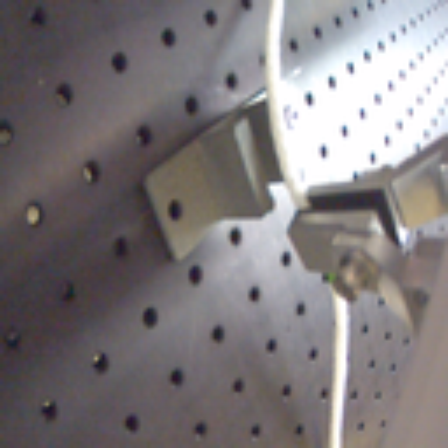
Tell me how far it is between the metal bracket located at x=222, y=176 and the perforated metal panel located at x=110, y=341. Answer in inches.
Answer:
distance from the metal bracket located at x=222, y=176 to the perforated metal panel located at x=110, y=341 is roughly 2.6 inches
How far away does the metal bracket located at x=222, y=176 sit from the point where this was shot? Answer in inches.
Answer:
The camera is separated from the metal bracket located at x=222, y=176 by 5.8 inches.
